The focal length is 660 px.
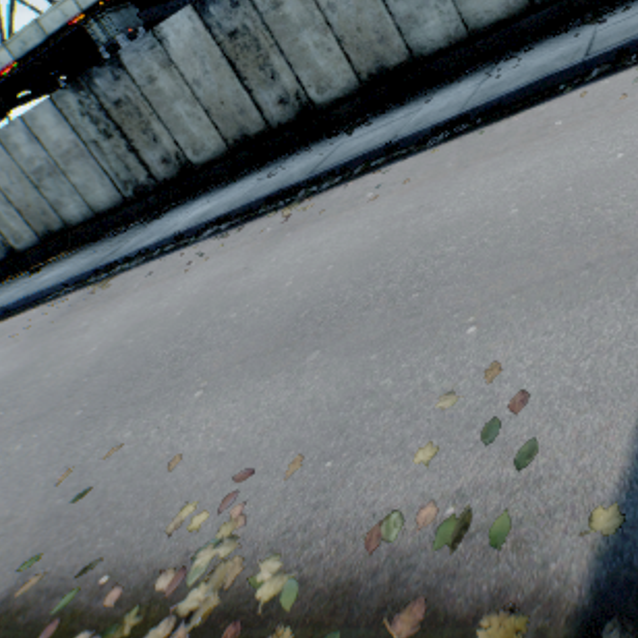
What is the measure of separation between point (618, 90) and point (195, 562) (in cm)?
602

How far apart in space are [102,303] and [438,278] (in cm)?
785

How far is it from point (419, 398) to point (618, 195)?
7.26ft

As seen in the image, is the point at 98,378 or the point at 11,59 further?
the point at 11,59

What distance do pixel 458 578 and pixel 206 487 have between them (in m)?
2.20

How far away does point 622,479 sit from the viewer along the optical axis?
2580mm

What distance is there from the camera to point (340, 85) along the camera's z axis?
1267 cm

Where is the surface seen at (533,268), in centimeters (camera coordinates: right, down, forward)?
(150, -36, 441)

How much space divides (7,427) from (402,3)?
28.7ft

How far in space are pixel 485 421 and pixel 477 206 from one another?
123 inches

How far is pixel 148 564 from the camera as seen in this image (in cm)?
419

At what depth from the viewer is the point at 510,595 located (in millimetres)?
2502

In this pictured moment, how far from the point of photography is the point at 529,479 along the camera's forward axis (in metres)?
2.89

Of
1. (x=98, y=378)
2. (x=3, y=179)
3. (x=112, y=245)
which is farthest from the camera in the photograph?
(x=3, y=179)

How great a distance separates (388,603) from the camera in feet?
9.33

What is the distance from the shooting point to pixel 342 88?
41.6 feet

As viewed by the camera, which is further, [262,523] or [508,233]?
[508,233]

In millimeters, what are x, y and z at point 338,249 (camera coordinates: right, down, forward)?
(250, -778, 7216)

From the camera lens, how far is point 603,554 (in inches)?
93.8

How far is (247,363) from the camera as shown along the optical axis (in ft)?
19.4

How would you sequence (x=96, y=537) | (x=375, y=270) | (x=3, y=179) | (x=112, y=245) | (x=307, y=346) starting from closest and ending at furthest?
(x=96, y=537) < (x=307, y=346) < (x=375, y=270) < (x=112, y=245) < (x=3, y=179)

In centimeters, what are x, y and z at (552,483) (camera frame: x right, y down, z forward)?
(100, 69, 279)

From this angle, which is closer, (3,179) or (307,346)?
(307,346)
